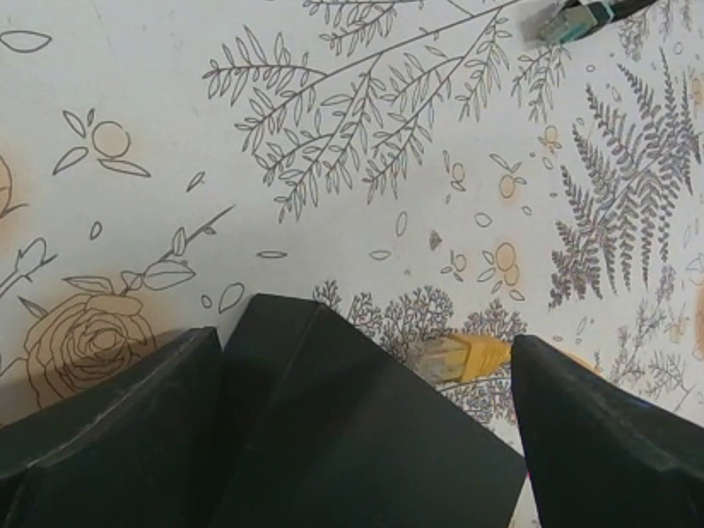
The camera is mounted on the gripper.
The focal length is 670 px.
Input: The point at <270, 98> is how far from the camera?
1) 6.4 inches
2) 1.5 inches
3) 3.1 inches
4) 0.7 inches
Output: 1
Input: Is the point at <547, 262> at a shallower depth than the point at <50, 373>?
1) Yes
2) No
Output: 2
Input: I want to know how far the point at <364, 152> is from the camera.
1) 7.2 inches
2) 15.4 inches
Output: 1
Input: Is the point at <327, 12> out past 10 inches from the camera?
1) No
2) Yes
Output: 1
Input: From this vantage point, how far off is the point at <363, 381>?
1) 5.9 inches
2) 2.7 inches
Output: 1
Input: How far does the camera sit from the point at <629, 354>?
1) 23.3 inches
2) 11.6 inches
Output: 2
